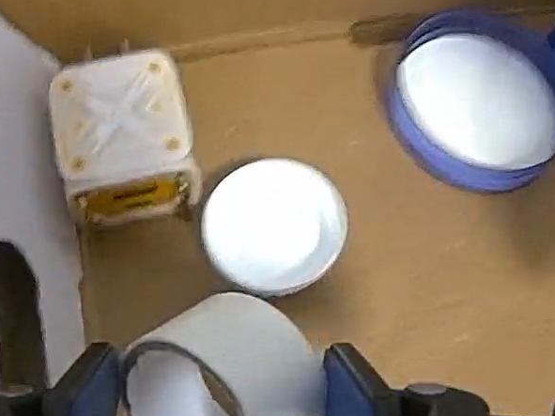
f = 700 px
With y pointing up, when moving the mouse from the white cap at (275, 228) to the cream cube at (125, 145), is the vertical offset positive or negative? positive
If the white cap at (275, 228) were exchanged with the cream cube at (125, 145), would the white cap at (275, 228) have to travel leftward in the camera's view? yes
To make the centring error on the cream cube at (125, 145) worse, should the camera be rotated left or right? right
